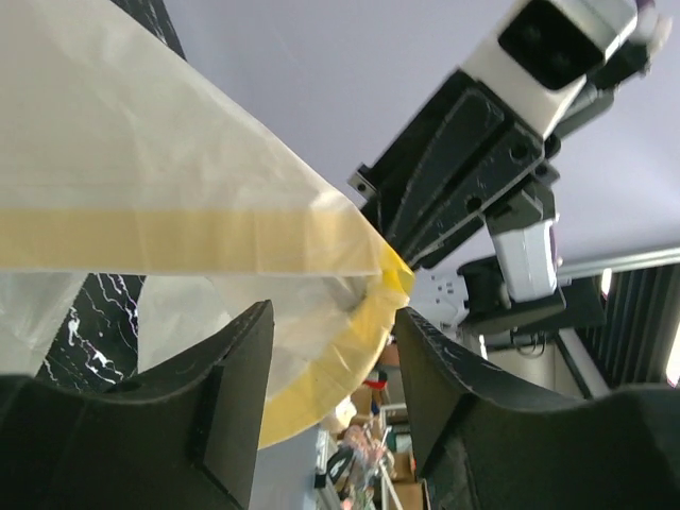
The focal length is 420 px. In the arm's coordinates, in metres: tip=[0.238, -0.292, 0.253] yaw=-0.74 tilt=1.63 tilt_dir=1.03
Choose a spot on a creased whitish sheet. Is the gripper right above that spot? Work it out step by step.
Creased whitish sheet: at (138, 172)
Where the gripper would land: left of the picture
Offset right in the picture ≈ -0.051 m, after correcting for the viewing angle (in raw pixels, the point is right of the landing spot)
Offset up in the picture ≈ 0.048 m
Picture right, in the arm's axes = (cos(yaw), sin(yaw)) = (cos(-0.74), sin(-0.74)) = (0.738, -0.674)
Picture up, in the arm's axes = (-sin(yaw), cos(yaw)) = (0.674, 0.738)
Move = offset right × picture right + offset up × picture up = -0.051 × (0.738, -0.674) + 0.048 × (0.674, 0.738) = (-0.005, 0.070) m
Goal = tip + move = (0.238, -0.292) + (-0.005, 0.070) = (0.233, -0.222) m
Length of the move = √((-0.005)² + 0.070²) = 0.070 m
Lined up (within 0.02 m)? 0.070 ≥ 0.02, so no
